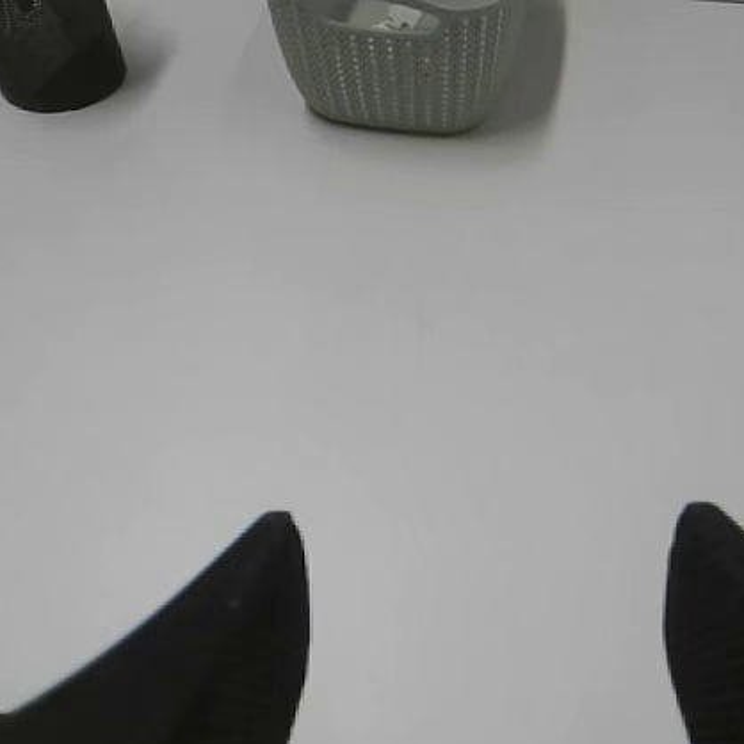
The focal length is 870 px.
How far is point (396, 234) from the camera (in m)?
0.487
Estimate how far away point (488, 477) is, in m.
0.390
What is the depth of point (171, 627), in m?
0.087
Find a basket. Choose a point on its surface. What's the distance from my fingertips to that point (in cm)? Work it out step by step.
Where the fingertips would meet: pixel (493, 578), depth ≈ 12.1 cm
Basket: pixel (412, 80), depth ≈ 50.7 cm
Ahead = object depth - fingertip depth = 50.7 - 12.1 = 38.6 cm
Right of the fingertips ≈ -5.1 cm
Down from the fingertips ≈ -20.7 cm
Total distance = √(ahead² + right² + down²) = √(38.6² + (-5.1)² + (-20.7)²) = 44.1 cm
